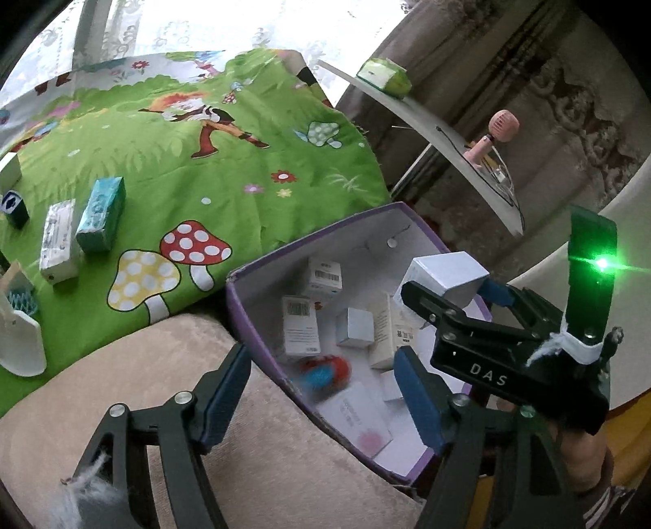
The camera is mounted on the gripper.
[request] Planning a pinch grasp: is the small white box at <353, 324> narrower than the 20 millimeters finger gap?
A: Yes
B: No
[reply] B
